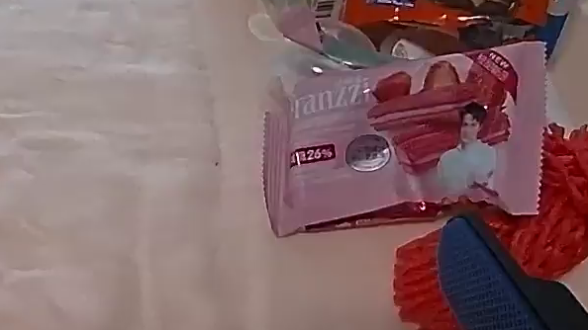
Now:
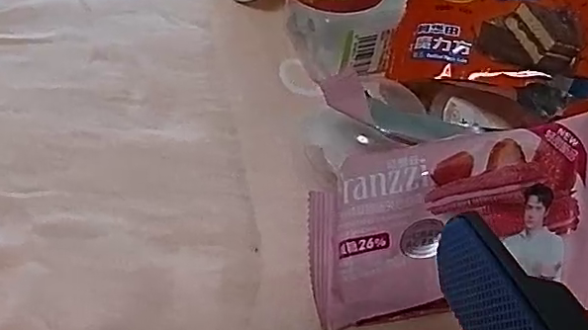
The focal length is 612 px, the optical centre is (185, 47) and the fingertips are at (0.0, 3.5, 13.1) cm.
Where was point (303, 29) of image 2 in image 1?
out of view
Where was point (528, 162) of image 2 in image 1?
[462, 83]
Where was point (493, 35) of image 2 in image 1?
out of view
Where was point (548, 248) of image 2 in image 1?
[482, 157]
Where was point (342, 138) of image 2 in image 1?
[299, 72]
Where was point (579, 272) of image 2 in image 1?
[510, 178]
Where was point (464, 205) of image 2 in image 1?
[406, 123]
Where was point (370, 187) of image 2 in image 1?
[318, 102]
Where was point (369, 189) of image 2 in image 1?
[317, 104]
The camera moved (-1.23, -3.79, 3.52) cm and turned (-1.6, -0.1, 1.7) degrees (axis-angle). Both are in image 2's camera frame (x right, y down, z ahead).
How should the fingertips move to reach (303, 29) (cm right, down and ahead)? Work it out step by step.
Same point in image 1: out of view, so can't triangulate
Estimated depth: about 30.8 cm
Right of the camera = (x - centre x) * depth / focal length = (303 - 185) * 30.8 / 612 = 5.9 cm
Down from the camera = (y - centre y) * depth / focal length = (29 - 47) * 30.8 / 612 = -0.9 cm
Offset = (right, down, depth) - fingertips = (5.9, -0.9, 30.8) - (0.0, 3.5, 13.1) = (5.9, -4.4, 17.7) cm
Would closing now pinch that exact spot? no
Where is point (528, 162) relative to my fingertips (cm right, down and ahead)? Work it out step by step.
Same point in image 1: (462, 83)
Lens distortion: too large to triangulate
Estimated depth: about 19.9 cm
Right of the camera: about 12.7 cm
Down from the camera: about 4.3 cm
Offset = (right, down, depth) - fingertips = (12.7, 4.3, 19.9) - (0.0, 3.5, 13.1) = (12.7, 0.8, 6.8) cm
Would closing now pinch that exact spot? no
